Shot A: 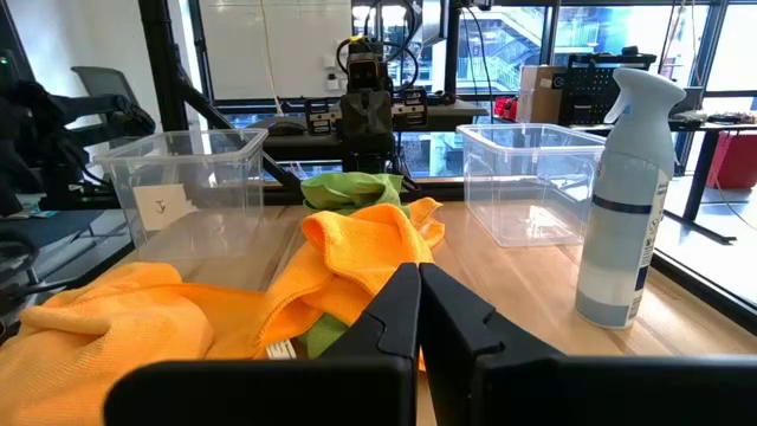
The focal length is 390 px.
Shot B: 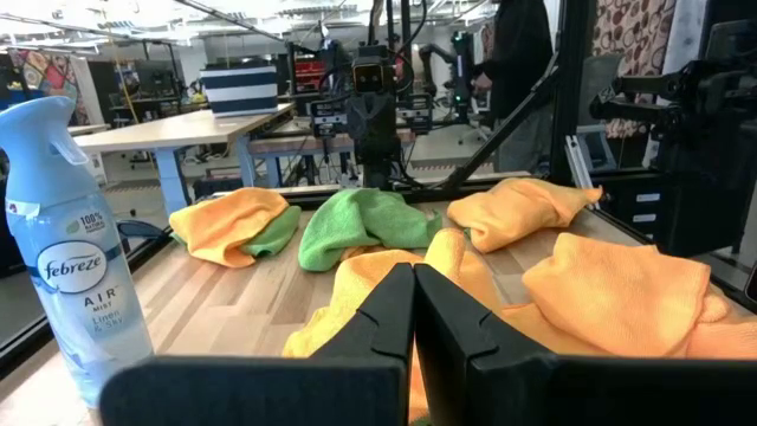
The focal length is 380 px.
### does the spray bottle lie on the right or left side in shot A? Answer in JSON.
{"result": "right"}

